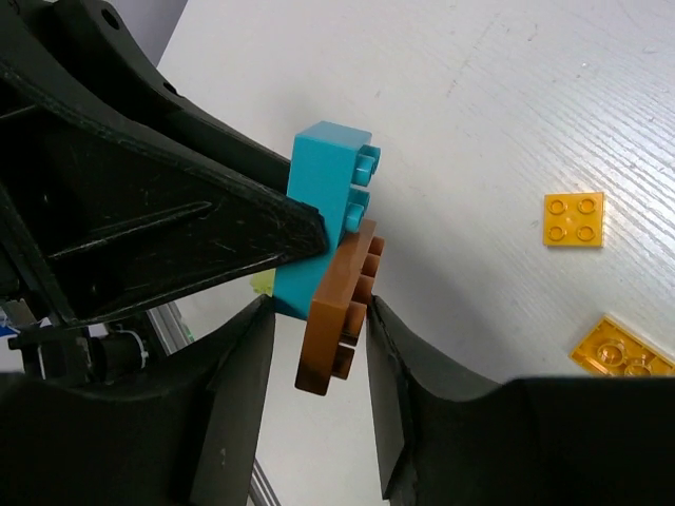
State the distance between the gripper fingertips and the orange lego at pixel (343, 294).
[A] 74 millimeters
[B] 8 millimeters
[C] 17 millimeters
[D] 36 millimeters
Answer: D
